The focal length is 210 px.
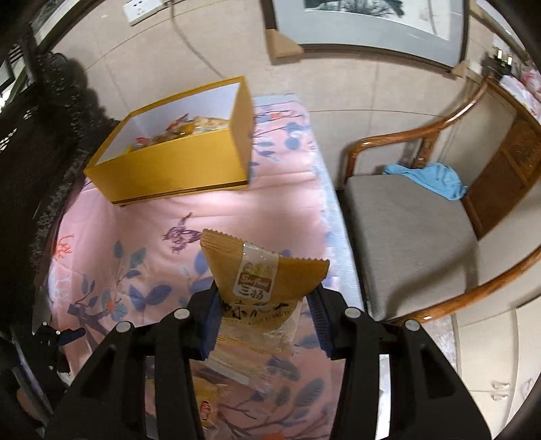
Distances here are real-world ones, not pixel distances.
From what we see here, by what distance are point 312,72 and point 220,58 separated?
26.1cm

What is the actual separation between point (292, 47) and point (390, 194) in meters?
0.518

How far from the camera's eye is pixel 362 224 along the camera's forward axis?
55.1 cm

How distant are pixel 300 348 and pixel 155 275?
23.1cm

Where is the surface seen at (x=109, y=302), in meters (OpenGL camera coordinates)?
(-0.273, -0.138, -0.261)

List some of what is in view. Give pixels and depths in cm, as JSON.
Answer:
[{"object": "yellow box", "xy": [176, 169], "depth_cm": 29.9}, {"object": "tan snack packet", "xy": [264, 281], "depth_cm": 9.5}]

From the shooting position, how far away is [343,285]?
235 mm

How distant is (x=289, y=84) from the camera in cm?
51.0

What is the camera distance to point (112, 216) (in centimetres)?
36.7

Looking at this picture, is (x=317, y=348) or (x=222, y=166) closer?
(x=317, y=348)

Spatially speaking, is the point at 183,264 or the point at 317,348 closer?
the point at 317,348

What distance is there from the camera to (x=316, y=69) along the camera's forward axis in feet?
1.533

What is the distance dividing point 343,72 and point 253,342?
0.665 metres

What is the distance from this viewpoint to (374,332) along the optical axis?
0.199 ft

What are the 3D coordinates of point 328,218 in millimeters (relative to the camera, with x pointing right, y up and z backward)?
(85, 4, -288)

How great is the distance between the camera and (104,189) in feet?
1.088

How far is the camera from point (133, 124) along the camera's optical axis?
16.69 inches
